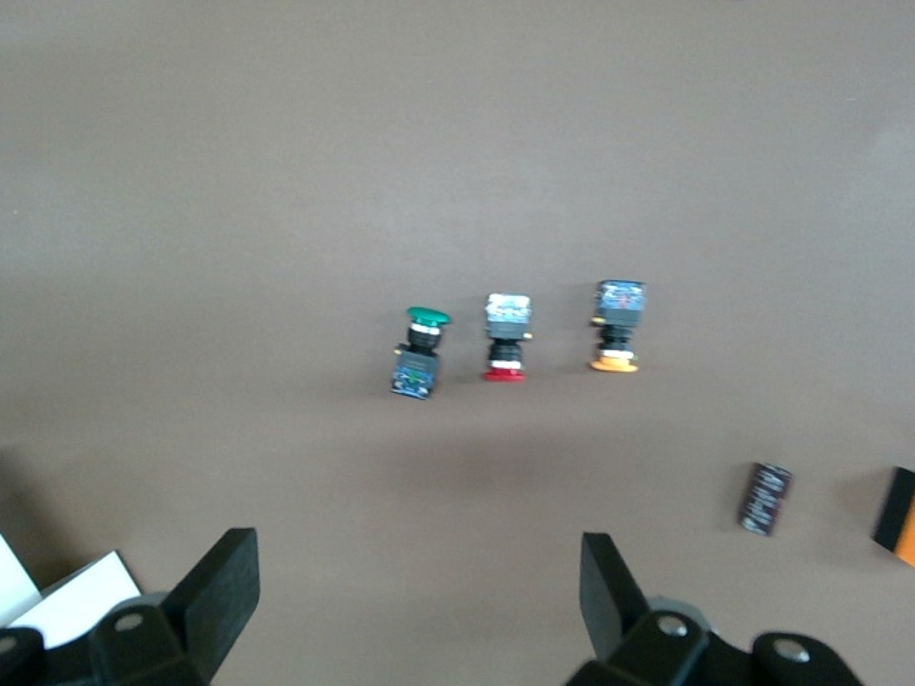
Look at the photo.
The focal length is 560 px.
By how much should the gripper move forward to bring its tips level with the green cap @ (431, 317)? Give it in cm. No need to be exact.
33

